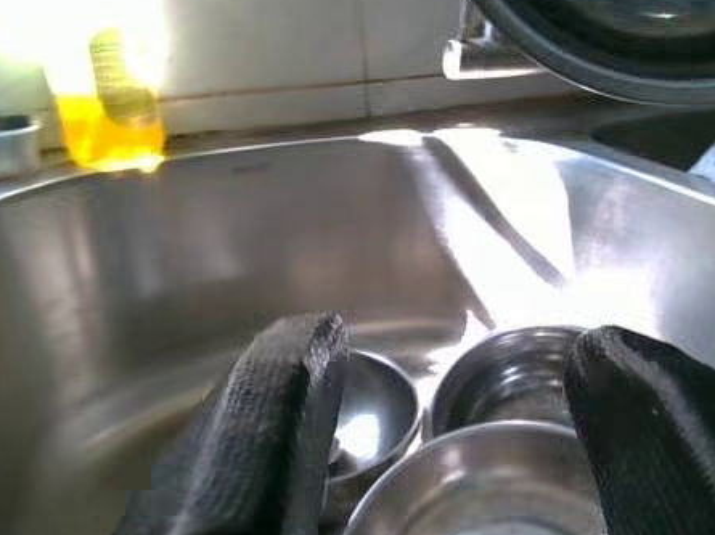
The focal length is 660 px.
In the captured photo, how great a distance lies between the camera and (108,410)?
1.662 feet

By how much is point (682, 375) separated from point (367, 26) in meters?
0.58

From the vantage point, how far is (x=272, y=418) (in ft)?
0.22

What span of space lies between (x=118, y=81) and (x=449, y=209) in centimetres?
28.0

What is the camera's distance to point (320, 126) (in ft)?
2.01

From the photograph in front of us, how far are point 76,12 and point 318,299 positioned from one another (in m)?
0.30

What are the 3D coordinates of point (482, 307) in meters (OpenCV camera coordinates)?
(0.113, 0.036, 0.584)

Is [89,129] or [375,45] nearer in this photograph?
[89,129]

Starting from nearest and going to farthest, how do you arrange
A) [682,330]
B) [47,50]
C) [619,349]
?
[619,349] < [682,330] < [47,50]

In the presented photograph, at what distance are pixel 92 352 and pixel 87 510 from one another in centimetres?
11.8

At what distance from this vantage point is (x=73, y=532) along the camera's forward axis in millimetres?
425

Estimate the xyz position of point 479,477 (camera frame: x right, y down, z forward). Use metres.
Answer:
(0.076, 0.131, 0.400)

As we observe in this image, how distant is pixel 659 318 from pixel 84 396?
41.6 centimetres

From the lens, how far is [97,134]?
515mm

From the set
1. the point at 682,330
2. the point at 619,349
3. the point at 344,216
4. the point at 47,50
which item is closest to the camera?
the point at 619,349

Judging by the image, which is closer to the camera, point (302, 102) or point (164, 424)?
point (164, 424)

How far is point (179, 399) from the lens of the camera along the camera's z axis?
1.739 feet

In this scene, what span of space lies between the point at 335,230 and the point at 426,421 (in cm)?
21.0

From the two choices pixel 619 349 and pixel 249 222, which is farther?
pixel 249 222

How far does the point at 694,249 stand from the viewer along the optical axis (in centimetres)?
39.0

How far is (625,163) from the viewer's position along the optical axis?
45.3cm

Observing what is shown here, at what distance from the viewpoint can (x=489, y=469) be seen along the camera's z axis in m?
0.40

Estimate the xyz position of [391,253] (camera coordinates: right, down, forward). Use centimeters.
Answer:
(3.1, -1.3, 59.8)
